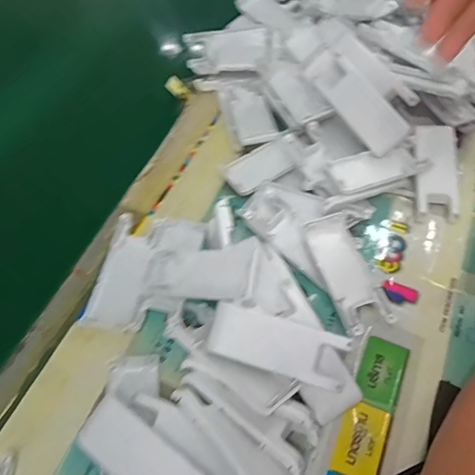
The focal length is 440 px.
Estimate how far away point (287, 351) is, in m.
0.318
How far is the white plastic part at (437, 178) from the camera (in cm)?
42.5
